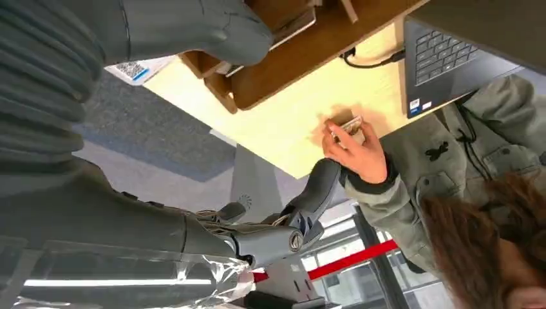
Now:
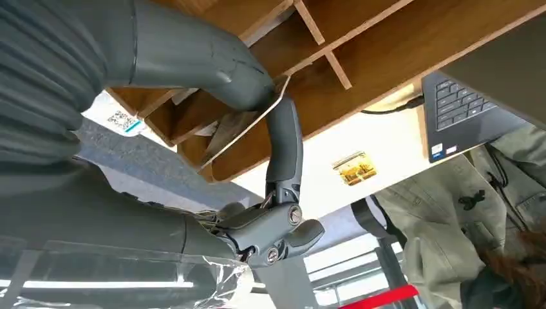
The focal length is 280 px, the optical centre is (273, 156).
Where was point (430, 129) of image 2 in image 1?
[409, 85]
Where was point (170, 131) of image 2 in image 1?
[200, 64]
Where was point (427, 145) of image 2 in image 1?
[405, 102]
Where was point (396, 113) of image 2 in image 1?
[381, 67]
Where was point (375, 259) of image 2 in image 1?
[353, 225]
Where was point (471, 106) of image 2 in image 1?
[446, 61]
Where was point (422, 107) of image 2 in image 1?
[403, 62]
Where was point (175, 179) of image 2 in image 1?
[158, 152]
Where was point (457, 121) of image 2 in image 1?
[433, 76]
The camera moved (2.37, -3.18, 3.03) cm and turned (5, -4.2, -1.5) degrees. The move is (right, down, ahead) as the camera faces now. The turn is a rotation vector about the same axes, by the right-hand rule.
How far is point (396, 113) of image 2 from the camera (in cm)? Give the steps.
In image 1: (381, 67)
Lens distortion: small
Corrected for the turn = (381, 67) rotated by (-5, 4.2, 1.5) degrees = (404, 94)
Shift in y = 94 - 113 = -19 px
Pixels from centre = 94 - 156 = -62 px
Depth = (focal length · move down - pixels from centre · move ahead) / shift = (280 · (-3.18) - (-62) · 3.03) / (-19) = (-890.4 - (-187.86)) / (-19) = -702.54 / (-19) = 37.0 cm
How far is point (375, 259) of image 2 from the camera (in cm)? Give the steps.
In image 1: (353, 225)
Lens distortion: small
Corrected for the turn = (353, 225) rotated by (-5, 4.2, 1.5) degrees = (376, 256)
Shift in y = 256 - 259 = -3 px, too small to triangulate
Depth ≈ 366.8 cm
